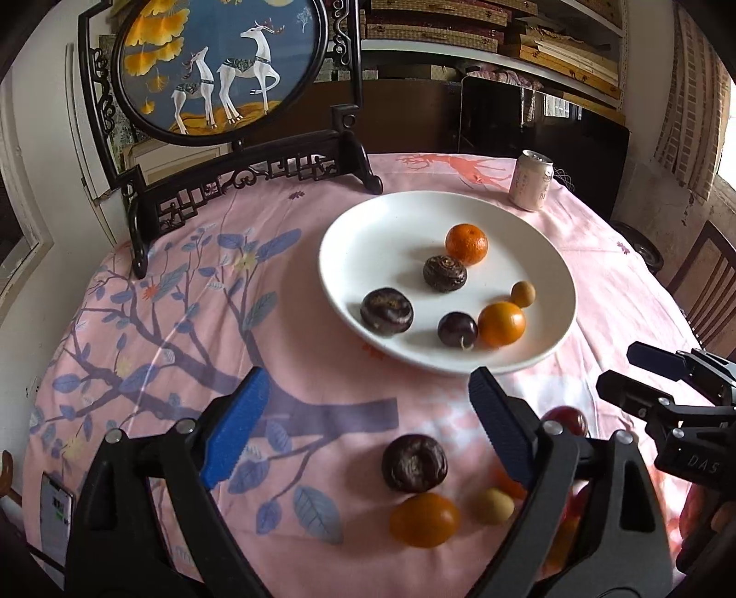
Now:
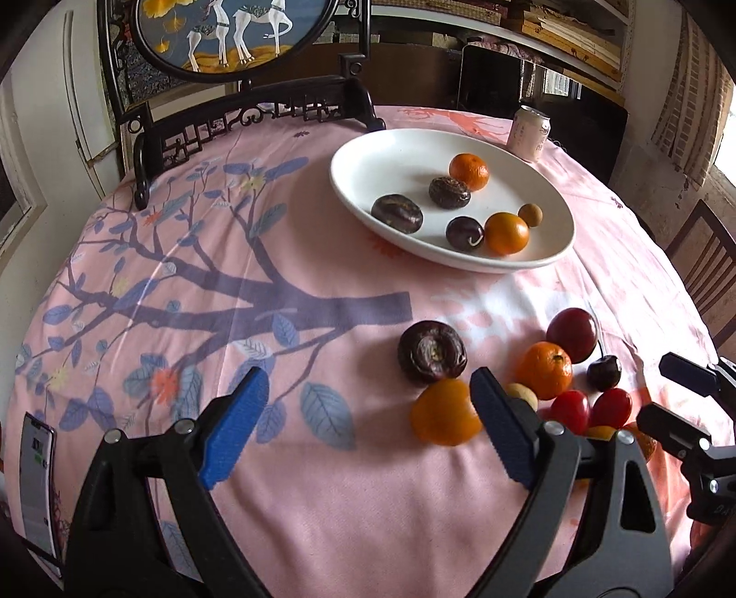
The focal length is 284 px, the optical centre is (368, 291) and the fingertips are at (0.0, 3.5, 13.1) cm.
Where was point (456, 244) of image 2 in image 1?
[448, 343]
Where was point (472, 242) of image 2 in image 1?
[463, 343]
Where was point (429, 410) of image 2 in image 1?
[408, 518]
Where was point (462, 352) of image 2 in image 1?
[442, 465]
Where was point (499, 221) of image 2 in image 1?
[493, 314]
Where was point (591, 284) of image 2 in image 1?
[591, 359]
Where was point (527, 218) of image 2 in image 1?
[520, 301]
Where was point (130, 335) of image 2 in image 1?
[137, 422]
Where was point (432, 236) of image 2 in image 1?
[423, 332]
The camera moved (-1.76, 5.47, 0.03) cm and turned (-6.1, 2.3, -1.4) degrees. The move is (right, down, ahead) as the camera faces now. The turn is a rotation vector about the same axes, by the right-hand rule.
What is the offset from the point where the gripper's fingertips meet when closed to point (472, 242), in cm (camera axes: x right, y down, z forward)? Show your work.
In image 1: (463, 343)
Lens distortion: too large to triangulate
Estimated depth ≈ 20.4 cm
Right of the camera ≈ 7.9 cm
Down from the camera ≈ -3.8 cm
Offset = (right, down, depth) - fingertips = (7.9, -3.8, 20.4) - (0.0, 3.5, 13.1) = (7.9, -7.3, 7.3) cm
If I closed now, would that point be between the fingertips? no
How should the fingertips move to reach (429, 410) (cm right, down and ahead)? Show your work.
In image 1: (408, 518)
Lens distortion: too large to triangulate
Estimated depth ≈ 12.4 cm
Right of the camera ≈ 2.9 cm
Down from the camera ≈ 5.7 cm
Offset = (right, down, depth) - fingertips = (2.9, 5.7, 12.4) - (0.0, 3.5, 13.1) = (2.9, 2.2, -0.7) cm
If I closed now, would that point be between the fingertips? no
